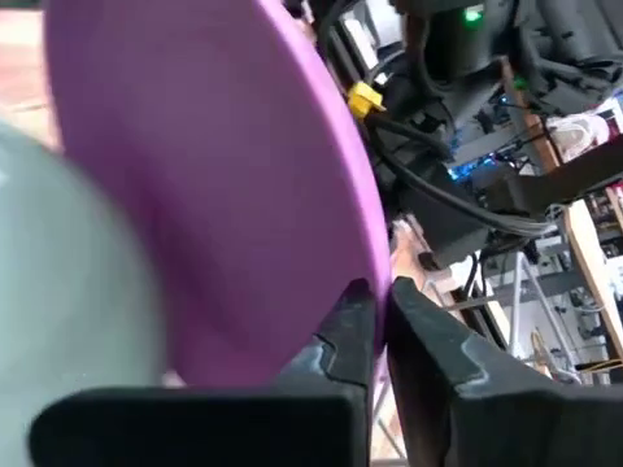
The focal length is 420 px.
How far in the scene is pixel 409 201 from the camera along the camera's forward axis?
27.0cm

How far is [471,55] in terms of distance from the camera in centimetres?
21.3

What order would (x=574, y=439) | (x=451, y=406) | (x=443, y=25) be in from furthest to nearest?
(x=443, y=25) > (x=451, y=406) > (x=574, y=439)

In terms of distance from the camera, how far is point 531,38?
225 millimetres

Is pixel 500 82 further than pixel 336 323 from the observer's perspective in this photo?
Yes

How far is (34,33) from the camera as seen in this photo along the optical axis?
0.248 metres

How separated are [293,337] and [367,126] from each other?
0.549 ft

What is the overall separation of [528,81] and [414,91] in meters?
0.064

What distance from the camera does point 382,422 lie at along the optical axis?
0.377 m

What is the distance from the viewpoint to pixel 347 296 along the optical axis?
93 mm

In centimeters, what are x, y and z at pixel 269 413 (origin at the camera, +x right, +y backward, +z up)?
(-0.3, -3.4, -1.4)

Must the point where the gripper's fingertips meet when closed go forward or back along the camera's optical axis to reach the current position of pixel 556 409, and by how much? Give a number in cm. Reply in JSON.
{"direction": "back", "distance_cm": 7.4}

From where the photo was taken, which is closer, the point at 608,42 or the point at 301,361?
the point at 301,361

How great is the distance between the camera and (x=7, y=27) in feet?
0.776

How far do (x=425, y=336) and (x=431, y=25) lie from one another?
7.38 inches

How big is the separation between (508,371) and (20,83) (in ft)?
0.891

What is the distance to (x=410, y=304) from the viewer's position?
0.088m

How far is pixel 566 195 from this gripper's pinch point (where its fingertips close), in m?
0.450

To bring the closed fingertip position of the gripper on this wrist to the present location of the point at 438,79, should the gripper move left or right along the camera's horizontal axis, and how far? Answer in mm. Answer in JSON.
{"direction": "right", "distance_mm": 56}

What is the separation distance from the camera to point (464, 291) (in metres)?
0.609

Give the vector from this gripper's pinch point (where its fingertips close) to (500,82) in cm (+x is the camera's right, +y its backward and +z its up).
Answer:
(10.0, -14.3, 11.1)

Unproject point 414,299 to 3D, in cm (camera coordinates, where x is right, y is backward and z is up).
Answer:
(2.3, -9.2, -1.4)

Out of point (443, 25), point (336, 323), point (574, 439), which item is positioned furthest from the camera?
point (443, 25)

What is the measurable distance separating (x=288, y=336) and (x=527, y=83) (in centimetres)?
20.0

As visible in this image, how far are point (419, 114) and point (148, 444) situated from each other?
25.1 centimetres

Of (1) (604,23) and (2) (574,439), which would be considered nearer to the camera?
(2) (574,439)

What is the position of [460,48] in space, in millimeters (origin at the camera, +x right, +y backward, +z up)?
(77, -210, 95)
